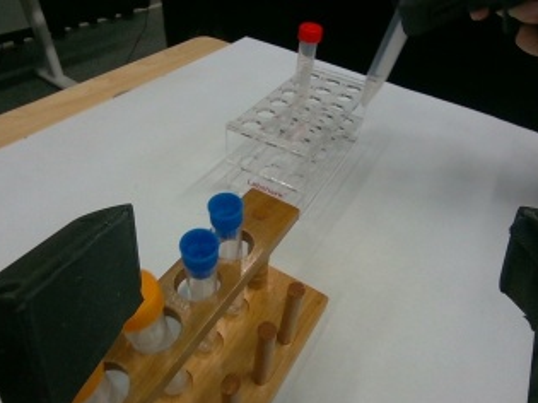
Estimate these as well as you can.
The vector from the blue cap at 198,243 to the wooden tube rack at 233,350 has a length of eleven centimetres.
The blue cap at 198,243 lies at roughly sixteen centimetres from the camera.
